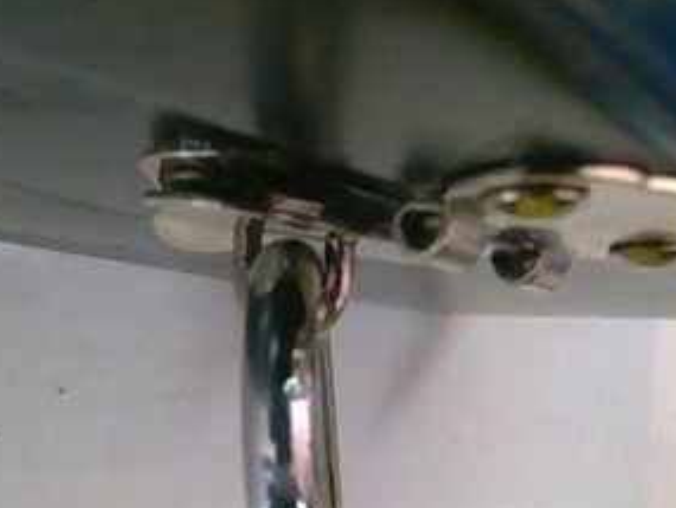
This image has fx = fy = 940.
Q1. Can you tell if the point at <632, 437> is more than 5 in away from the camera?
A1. Yes

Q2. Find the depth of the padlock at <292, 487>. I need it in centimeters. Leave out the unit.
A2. 6.7

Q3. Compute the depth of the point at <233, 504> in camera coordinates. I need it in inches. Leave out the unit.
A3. 5.4

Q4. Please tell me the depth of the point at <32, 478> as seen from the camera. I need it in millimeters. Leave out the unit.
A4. 110

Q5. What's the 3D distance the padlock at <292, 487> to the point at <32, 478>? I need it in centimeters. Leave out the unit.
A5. 5.5

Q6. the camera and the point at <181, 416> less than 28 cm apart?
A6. Yes

